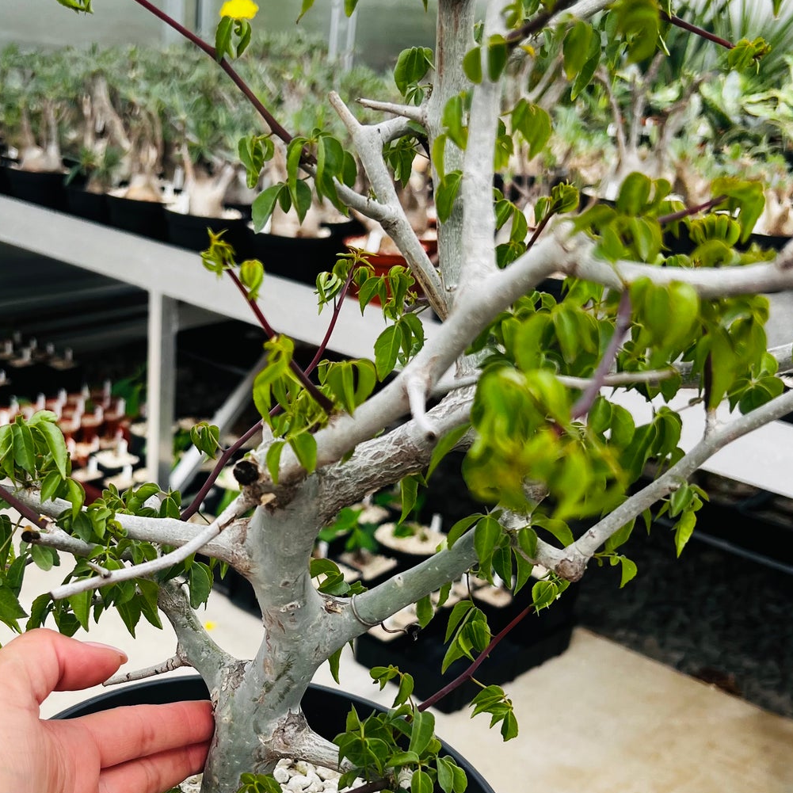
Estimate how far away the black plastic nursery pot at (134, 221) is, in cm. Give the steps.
Endpoints: (109, 214), (167, 222)
Physical span ≈ 13.3 cm
Span in the image = √((167 - 109)² + (222 - 214)²) = 59 px
Focal length ≈ 1050 px
Distance from the camera = focal length · physical span / span in the image = 1050 · 13.3 / 59 = 236.7 cm
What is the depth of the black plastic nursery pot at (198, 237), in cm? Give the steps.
Endpoints: (168, 232), (252, 241)
Physical span ≈ 18.3 cm
Span in the image = √((252 - 168)² + (241 - 232)²) = 84 px
Distance from the camera = focal length · physical span / span in the image = 1050 · 18.3 / 84 = 228.8 cm
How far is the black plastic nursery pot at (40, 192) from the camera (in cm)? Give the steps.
Endpoints: (9, 188), (66, 191)
Physical span ≈ 14.1 cm
Span in the image = √((66 - 9)² + (191 - 188)²) = 57 px
Distance from the camera = focal length · physical span / span in the image = 1050 · 14.1 / 57 = 259.7 cm
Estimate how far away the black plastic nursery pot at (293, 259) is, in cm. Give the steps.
Endpoints: (253, 244), (344, 247)
Physical span ≈ 18.5 cm
Span in the image = √((344 - 253)² + (247 - 244)²) = 91 px
Distance from the camera = focal length · physical span / span in the image = 1050 · 18.5 / 91 = 213.5 cm
